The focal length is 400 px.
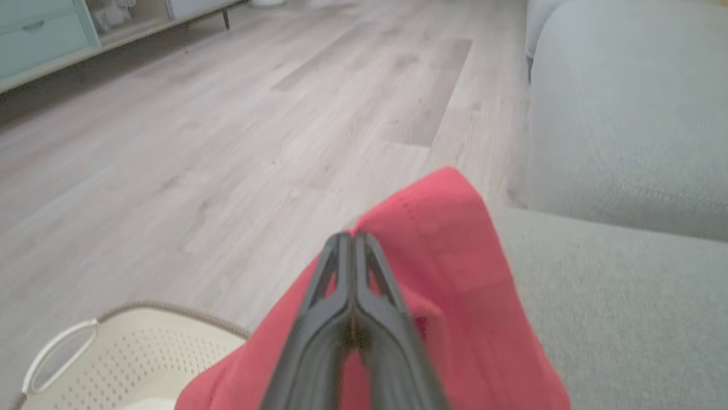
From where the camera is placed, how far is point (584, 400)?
0.22 meters

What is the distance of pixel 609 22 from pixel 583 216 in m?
0.71

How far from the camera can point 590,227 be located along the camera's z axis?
0.36 metres

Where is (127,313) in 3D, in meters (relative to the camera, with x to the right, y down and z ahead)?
(-0.345, 0.158, 0.566)

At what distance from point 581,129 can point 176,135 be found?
1236mm

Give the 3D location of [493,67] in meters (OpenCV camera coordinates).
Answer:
(0.585, -0.626, 1.837)

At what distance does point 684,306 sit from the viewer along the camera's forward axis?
27.4cm

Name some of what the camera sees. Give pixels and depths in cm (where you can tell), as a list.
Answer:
- cream laundry basket (95, 390): 55.4 cm
- wooden floor (152, 168): 118.9 cm
- red garment (448, 291)

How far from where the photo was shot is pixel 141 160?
1232mm

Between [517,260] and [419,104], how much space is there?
4.185 ft

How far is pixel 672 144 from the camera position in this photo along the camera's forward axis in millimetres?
501

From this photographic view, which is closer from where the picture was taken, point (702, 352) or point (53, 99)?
point (702, 352)

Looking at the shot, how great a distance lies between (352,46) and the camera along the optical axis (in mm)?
2161

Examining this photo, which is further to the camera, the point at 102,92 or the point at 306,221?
the point at 102,92

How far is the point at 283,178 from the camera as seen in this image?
112.7cm

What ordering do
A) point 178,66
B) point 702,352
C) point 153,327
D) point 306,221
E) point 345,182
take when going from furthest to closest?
point 178,66 → point 345,182 → point 306,221 → point 153,327 → point 702,352

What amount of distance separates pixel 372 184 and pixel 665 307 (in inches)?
33.59

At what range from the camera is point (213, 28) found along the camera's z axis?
2601 millimetres
